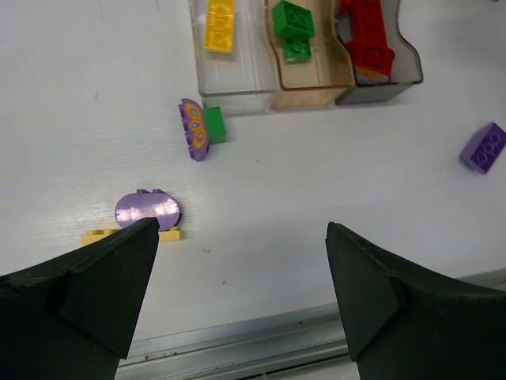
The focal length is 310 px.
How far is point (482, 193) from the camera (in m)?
0.402
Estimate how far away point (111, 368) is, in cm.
10.4
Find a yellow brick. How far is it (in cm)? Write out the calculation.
Position in the image: (219, 24)
Endpoints: (205, 25), (233, 27)
Size in the image = √((233 - 205)² + (27 - 25)²) = 28 px
Real size ≈ 3.2 cm
Distance from the camera = focal length × real size / size in the image = 310 × 3.2 / 28 = 35.4 cm
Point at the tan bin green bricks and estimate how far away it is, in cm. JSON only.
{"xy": [292, 19], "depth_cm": 34.9}
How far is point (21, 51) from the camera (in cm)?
33.7
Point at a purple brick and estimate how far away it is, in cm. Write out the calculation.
Position in the image: (484, 147)
Endpoints: (470, 168), (499, 127)
Size in the image = √((499 - 470)² + (168 - 127)²) = 50 px
Real size ≈ 6.4 cm
Distance from the camera = focal length × real size / size in the image = 310 × 6.4 / 50 = 39.7 cm
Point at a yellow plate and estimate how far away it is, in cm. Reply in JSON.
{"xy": [170, 235], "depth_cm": 31.4}
